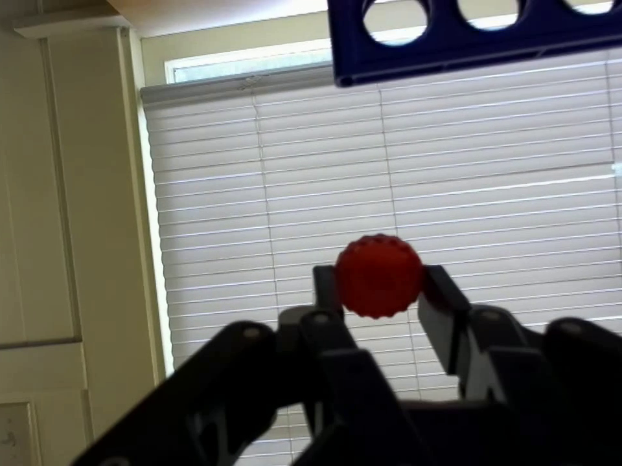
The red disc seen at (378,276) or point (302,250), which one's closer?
The red disc seen at (378,276).
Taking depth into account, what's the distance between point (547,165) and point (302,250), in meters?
0.400 m.
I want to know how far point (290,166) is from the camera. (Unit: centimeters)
76.3 cm.
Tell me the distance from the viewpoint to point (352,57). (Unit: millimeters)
186 mm.
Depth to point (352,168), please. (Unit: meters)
0.758 m.
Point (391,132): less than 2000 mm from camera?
Yes.
